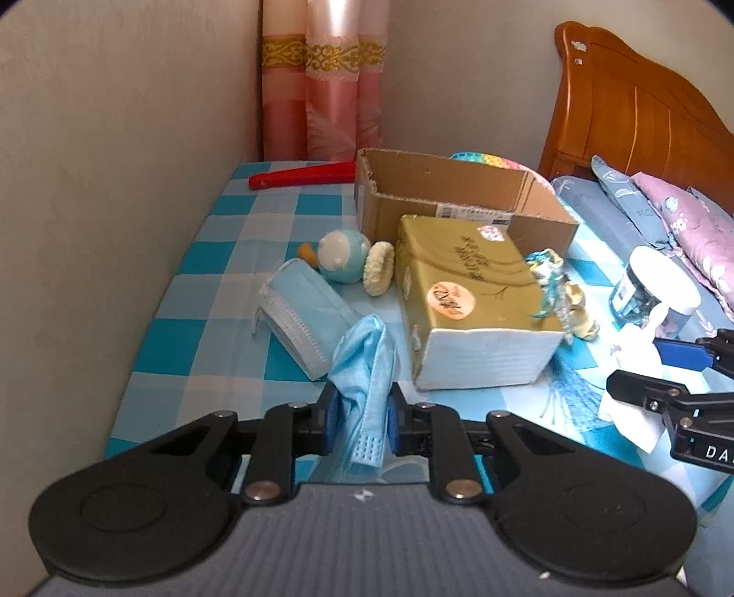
- Camera distance of the point at x=253, y=383 (centimetres)?
= 22.1
- Is the distance from the camera to the point at x=604, y=144 greater than the distance to the point at x=254, y=217? Write 1 for yes and 0 for no.
= 1
- What's the camera's distance to the point at x=357, y=44 (centimetres)?
= 43.2
- Depth of the point at x=608, y=174 from the viewer (centimetres)?
= 89.7
